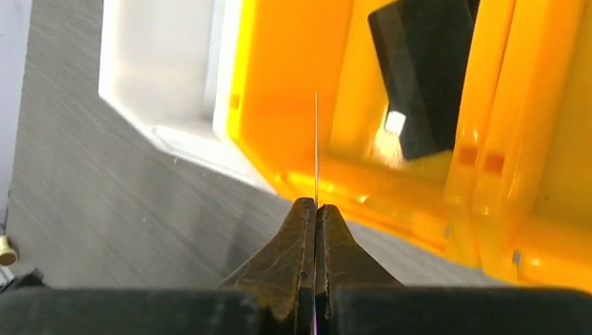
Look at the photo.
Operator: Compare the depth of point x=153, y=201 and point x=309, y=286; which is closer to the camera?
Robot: Point x=309, y=286.
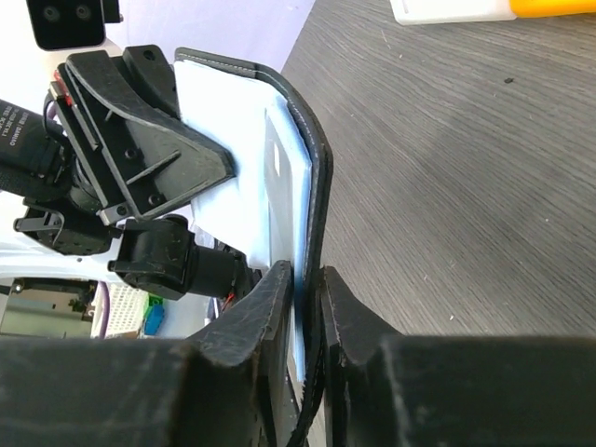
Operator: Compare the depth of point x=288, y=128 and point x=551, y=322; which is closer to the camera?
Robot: Point x=288, y=128.
